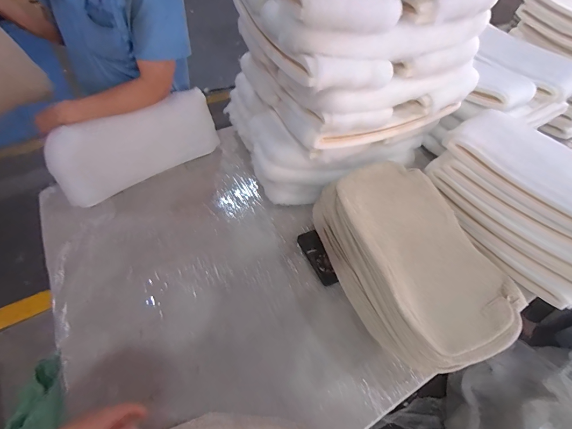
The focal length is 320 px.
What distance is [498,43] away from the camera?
3.539ft

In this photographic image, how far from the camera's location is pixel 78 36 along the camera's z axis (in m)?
0.853

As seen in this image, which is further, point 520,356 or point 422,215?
point 520,356

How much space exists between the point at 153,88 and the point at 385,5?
62.8 cm

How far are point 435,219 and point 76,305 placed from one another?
86.2 centimetres

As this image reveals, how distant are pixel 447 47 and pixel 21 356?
6.347 feet

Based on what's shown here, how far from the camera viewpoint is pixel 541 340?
1532mm

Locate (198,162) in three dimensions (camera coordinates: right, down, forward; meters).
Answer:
(-0.293, -0.176, 1.064)

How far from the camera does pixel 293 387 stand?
658 mm

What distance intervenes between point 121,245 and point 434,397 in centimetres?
135.1

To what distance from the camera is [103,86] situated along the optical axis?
2.903 ft

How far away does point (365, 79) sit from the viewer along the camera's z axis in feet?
2.017

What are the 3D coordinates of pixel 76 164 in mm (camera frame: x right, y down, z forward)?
(-576, -138, 873)

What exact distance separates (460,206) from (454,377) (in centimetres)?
91.5

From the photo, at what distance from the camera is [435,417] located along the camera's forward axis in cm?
129.2

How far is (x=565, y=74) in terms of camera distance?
3.313 feet

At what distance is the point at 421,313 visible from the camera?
0.621 meters

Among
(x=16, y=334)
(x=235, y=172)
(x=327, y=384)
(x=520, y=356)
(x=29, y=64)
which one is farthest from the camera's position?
(x=16, y=334)

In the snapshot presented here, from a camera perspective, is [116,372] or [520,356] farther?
[520,356]

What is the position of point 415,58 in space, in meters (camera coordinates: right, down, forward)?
(0.266, -0.319, 0.651)

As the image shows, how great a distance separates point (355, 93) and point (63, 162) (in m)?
0.778

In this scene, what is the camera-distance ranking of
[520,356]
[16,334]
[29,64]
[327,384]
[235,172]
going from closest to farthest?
1. [327,384]
2. [29,64]
3. [235,172]
4. [520,356]
5. [16,334]

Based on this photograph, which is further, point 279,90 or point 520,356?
point 520,356
